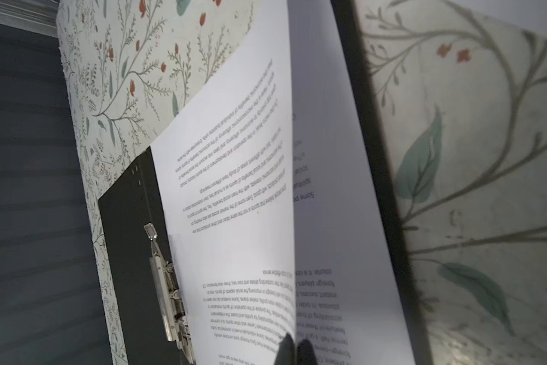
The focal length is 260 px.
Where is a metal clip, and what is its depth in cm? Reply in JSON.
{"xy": [163, 272], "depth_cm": 23.1}
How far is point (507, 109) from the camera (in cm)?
8.0
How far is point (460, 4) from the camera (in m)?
0.084
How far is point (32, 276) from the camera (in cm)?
48.8
